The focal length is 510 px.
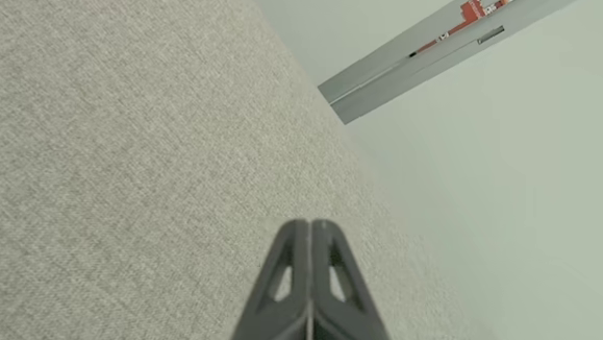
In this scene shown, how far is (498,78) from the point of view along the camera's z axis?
69.5 cm

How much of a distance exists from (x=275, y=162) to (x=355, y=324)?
221 millimetres

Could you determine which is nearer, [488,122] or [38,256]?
[38,256]

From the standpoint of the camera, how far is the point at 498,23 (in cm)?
65.9

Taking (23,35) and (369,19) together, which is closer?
(23,35)

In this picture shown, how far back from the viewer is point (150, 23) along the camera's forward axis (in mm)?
256

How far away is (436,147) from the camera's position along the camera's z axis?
759 millimetres

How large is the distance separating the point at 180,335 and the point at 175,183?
0.066 m

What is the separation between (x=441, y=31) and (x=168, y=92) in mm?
522

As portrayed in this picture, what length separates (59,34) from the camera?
0.667 feet

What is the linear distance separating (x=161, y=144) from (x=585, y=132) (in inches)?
26.32

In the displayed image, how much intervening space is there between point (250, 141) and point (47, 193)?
129 mm

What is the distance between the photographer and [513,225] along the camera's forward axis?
0.799m

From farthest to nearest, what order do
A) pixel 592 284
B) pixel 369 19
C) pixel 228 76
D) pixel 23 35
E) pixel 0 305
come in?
pixel 592 284
pixel 369 19
pixel 228 76
pixel 23 35
pixel 0 305

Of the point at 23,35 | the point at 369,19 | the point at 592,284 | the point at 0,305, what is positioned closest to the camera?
the point at 0,305

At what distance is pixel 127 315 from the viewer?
171 mm

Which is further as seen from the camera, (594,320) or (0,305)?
(594,320)

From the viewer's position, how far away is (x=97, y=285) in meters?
0.167

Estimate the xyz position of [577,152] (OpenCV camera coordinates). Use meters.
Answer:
(0.395, -0.026, 0.724)

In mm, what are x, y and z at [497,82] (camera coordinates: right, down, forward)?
(269, -119, 698)

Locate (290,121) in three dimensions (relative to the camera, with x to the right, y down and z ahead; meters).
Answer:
(-0.006, -0.032, 0.333)

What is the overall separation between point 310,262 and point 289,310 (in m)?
0.012

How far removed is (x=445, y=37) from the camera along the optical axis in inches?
26.76
